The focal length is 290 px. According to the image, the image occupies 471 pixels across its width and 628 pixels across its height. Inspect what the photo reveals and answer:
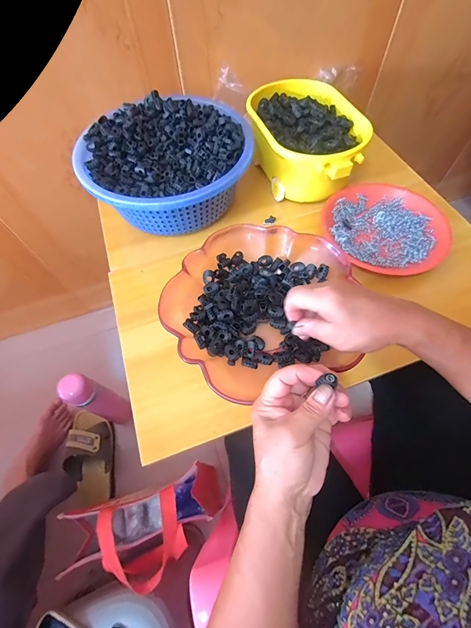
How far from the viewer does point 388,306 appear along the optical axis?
0.263 meters

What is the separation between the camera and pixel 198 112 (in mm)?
483

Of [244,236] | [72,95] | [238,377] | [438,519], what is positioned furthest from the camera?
[72,95]

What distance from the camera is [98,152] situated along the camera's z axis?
0.462 m

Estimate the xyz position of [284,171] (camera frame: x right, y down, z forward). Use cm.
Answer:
(7.9, -23.2, 47.2)

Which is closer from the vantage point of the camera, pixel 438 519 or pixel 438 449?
pixel 438 519

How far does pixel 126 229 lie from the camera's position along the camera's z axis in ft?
1.733

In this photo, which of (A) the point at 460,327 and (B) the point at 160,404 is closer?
(A) the point at 460,327

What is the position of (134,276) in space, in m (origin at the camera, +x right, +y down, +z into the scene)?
(-0.162, -0.060, 0.464)

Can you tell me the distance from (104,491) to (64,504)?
123 millimetres

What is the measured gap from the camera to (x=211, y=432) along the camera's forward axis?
35.0cm

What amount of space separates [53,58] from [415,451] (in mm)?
898

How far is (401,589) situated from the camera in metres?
0.197

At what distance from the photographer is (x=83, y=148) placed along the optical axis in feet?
1.514

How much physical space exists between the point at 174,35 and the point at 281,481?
0.667 meters

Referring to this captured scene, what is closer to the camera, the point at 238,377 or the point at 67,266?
the point at 238,377

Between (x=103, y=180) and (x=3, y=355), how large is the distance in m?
0.897

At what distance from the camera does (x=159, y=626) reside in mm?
422

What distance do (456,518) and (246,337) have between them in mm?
264

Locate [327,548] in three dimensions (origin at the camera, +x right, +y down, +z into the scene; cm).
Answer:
(10.2, 26.0, 32.2)

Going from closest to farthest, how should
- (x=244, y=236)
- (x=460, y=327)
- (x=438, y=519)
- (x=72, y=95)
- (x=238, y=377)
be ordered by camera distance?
(x=438, y=519), (x=460, y=327), (x=238, y=377), (x=244, y=236), (x=72, y=95)

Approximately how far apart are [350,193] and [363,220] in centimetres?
5.6

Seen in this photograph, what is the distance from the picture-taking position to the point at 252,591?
0.226 m
